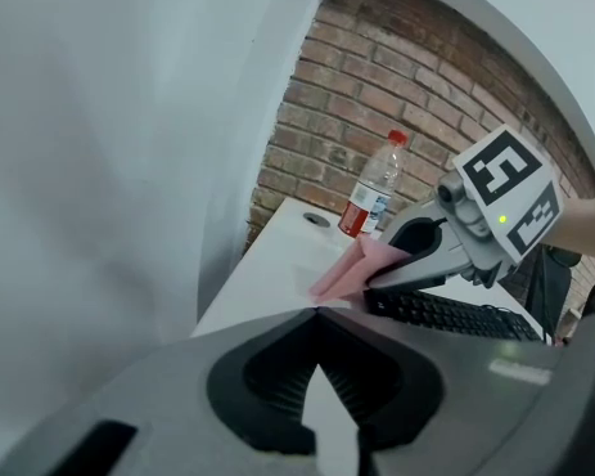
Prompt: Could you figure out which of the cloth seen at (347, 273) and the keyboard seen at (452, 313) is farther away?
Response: the keyboard

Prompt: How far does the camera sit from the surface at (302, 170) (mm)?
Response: ~492 mm

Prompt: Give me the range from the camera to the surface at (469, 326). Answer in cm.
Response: ~20.5 cm

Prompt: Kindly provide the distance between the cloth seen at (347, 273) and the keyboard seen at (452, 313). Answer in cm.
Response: ~19.1 cm

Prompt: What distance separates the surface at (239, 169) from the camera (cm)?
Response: ~42.2 cm

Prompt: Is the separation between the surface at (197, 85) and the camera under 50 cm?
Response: yes

